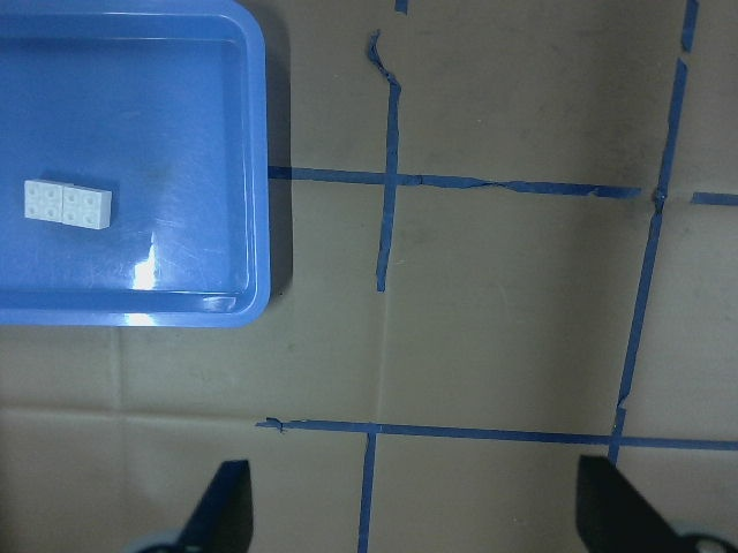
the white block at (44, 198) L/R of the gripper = left
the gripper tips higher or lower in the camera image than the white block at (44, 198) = lower
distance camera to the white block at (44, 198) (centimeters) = 45.1
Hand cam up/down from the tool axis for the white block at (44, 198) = up
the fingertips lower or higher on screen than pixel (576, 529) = higher
